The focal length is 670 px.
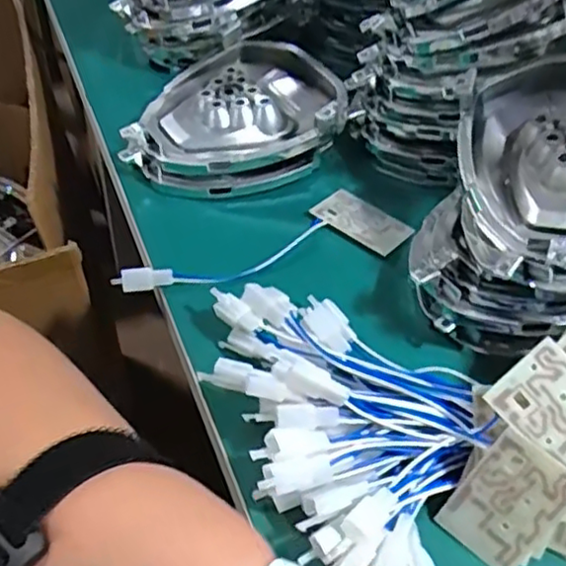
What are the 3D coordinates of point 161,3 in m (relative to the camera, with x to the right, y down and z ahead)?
(-0.092, -0.211, 0.515)

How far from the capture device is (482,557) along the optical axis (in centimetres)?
30.4

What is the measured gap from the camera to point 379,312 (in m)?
0.409

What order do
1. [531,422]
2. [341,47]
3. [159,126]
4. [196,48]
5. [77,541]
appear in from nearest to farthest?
[77,541], [531,422], [159,126], [196,48], [341,47]

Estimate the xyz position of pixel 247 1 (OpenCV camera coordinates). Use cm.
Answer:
(-2.8, -21.2, 51.9)

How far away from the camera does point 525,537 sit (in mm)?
295

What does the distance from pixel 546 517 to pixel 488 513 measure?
0.96 inches

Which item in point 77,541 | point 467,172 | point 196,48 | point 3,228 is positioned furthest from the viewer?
point 3,228

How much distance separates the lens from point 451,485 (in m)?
0.311

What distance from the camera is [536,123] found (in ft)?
1.217

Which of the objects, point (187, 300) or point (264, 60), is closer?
point (187, 300)

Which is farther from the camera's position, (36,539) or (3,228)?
(3,228)

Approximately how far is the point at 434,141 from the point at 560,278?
0.527 feet

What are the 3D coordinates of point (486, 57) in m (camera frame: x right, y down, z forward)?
(0.123, -0.136, 0.422)

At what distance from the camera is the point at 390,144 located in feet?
1.552

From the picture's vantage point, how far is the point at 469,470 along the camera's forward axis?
1.003ft

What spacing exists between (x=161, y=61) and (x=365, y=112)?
0.596 feet

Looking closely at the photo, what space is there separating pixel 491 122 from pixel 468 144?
0.031m

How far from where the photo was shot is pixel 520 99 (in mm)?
409

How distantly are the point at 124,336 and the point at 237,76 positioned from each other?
826mm

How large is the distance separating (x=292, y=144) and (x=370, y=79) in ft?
0.234

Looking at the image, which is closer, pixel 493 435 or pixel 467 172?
pixel 493 435

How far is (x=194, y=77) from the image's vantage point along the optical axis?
507 mm
